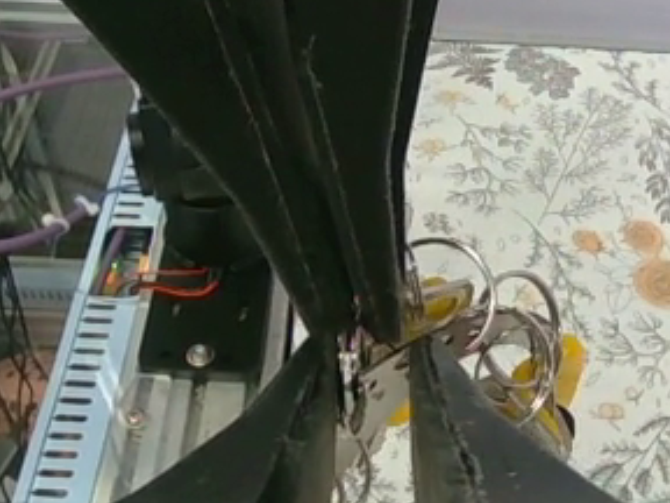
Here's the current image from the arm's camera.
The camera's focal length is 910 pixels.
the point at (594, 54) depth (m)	0.72
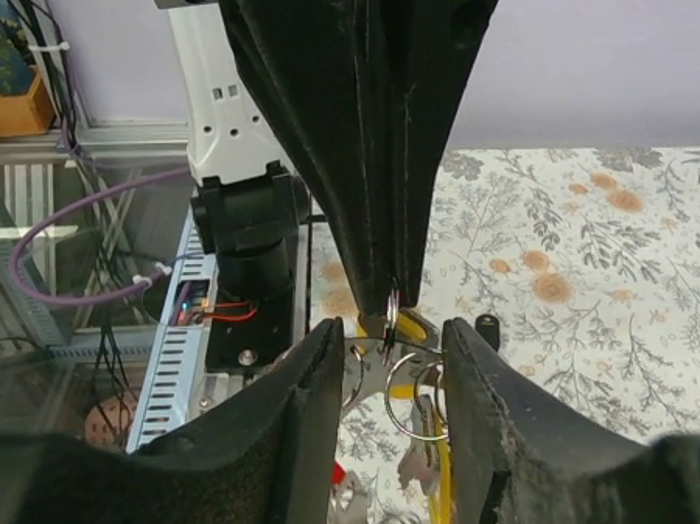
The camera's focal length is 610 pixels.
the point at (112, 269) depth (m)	0.61
